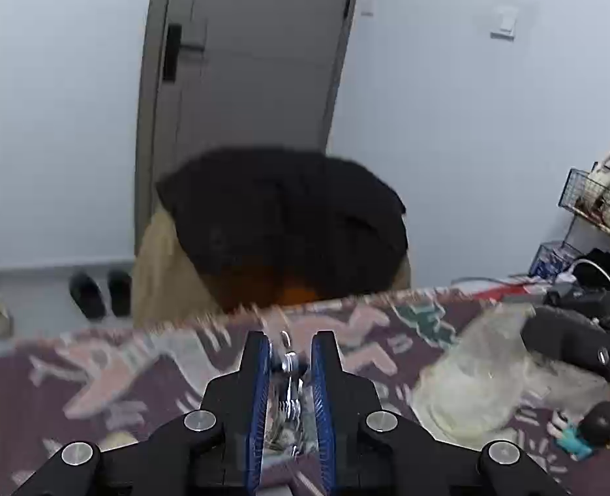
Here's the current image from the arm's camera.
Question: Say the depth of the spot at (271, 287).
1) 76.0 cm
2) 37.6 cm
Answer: 1

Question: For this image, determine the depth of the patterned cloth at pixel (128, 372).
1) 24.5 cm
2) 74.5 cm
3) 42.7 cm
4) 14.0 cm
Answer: 3

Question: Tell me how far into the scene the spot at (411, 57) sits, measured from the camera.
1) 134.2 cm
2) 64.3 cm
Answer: 1

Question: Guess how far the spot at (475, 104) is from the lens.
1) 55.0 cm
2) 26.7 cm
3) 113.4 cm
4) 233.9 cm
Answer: 3

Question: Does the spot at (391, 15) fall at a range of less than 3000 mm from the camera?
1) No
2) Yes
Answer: 2

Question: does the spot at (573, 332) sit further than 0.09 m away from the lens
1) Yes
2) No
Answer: 1

